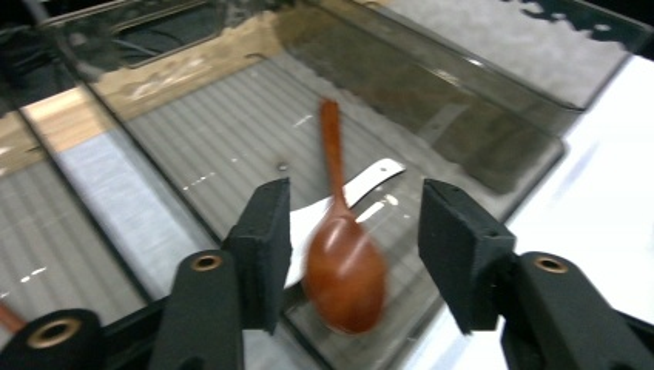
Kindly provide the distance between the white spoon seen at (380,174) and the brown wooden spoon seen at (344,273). 0.081 m
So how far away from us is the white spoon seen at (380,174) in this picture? 0.226 m
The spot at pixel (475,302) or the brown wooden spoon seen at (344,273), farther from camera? The brown wooden spoon seen at (344,273)
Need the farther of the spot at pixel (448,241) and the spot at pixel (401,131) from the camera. The spot at pixel (401,131)
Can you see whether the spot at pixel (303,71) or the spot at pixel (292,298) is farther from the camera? The spot at pixel (303,71)
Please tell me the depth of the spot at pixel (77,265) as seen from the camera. 0.186 m
